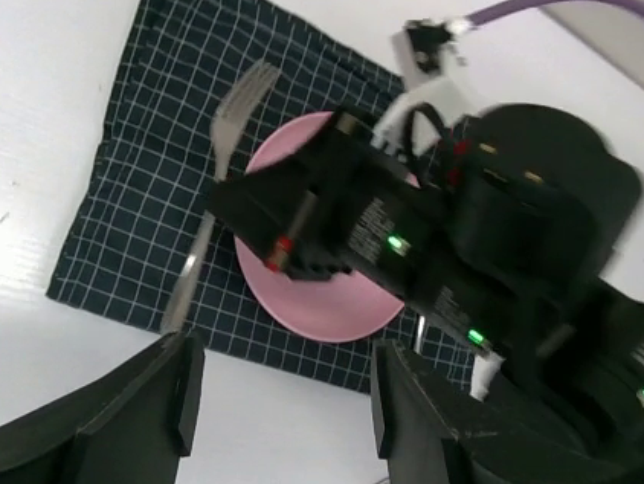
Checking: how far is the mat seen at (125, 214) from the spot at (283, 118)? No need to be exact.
6 inches

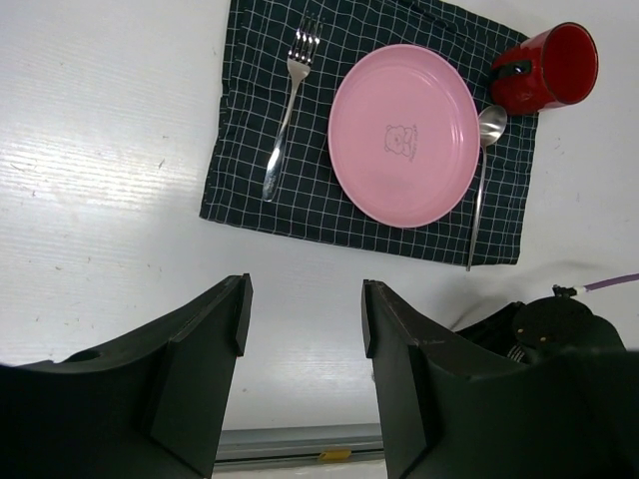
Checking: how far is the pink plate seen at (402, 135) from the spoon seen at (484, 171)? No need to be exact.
5 inches

